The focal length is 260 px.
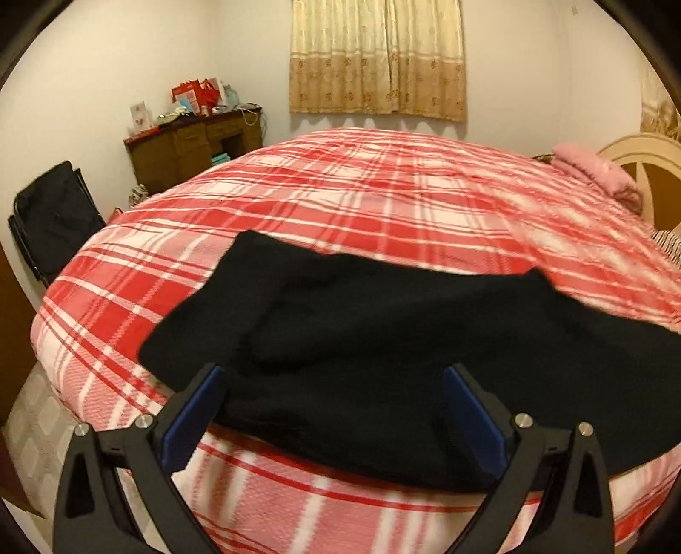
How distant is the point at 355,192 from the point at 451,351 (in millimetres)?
250

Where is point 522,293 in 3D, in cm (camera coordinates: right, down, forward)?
(13.6, 0.3, 15.1)

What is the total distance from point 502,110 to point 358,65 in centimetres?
106.9

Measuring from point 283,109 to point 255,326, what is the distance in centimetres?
208.1

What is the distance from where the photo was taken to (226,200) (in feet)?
0.93

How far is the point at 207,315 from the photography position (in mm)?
134

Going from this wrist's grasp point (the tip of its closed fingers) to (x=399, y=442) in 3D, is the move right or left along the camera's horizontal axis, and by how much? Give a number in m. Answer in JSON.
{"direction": "right", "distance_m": 0.029}

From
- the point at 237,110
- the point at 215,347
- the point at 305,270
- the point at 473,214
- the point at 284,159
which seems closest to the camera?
the point at 215,347

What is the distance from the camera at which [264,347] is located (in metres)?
0.12

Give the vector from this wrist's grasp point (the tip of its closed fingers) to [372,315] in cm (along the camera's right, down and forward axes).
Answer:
(2.2, -2.1, 1.0)

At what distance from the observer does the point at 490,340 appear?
0.426ft

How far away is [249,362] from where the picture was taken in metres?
0.12

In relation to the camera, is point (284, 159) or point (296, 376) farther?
point (284, 159)

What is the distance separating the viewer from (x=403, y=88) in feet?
4.41

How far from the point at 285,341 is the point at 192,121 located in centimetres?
159.5

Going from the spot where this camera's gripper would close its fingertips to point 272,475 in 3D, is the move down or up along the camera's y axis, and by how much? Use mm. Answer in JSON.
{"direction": "down", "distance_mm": 50}

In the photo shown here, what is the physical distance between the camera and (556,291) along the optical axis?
0.488 feet

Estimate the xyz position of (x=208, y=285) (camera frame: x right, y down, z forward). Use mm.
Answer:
(-77, -2, 150)

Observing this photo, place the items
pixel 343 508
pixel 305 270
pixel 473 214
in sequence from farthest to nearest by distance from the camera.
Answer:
1. pixel 473 214
2. pixel 305 270
3. pixel 343 508

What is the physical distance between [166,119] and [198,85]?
0.41 metres

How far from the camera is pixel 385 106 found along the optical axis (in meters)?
1.43

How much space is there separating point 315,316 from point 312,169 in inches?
13.29

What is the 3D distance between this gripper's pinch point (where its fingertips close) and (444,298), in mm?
76

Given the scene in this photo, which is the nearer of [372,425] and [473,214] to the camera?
[372,425]

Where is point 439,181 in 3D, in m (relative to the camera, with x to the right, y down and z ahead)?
(0.177, -0.177, 0.379)

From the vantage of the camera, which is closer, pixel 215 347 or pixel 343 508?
pixel 343 508

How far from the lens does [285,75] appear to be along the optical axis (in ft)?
4.79
